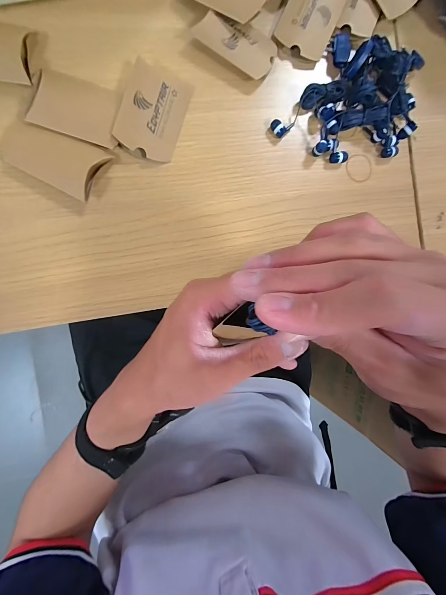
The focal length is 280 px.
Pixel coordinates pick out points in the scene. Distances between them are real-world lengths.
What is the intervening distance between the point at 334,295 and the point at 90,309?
0.803ft

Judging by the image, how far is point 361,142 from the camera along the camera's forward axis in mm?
323

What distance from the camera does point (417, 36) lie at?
1.093 feet

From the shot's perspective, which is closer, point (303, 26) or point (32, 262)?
point (32, 262)

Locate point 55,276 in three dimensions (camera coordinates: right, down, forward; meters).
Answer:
(-0.163, -0.020, 0.269)

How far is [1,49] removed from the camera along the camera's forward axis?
0.257 metres

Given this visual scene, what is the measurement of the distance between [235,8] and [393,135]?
0.703ft

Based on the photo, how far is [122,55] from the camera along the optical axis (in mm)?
280

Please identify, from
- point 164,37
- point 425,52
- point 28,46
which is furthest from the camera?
point 425,52

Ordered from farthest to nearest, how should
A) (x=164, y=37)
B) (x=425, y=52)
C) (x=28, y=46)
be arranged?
(x=425, y=52)
(x=164, y=37)
(x=28, y=46)

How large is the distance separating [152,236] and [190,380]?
0.556 feet

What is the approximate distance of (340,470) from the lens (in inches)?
17.75

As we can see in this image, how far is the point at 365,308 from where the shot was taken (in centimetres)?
10.1

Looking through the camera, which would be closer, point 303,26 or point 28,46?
point 28,46

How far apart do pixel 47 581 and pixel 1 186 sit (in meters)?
0.354

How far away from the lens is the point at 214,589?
227 mm

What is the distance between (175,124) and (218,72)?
7.9 cm

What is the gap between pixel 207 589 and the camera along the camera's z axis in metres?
0.228

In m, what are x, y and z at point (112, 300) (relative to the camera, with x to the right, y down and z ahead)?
(-0.111, 0.003, 0.278)

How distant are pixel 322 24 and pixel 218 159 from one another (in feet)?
0.617

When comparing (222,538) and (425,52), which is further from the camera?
(425,52)

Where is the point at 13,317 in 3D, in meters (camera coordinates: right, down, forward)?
(-0.203, 0.019, 0.268)

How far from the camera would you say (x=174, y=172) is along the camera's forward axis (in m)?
0.289
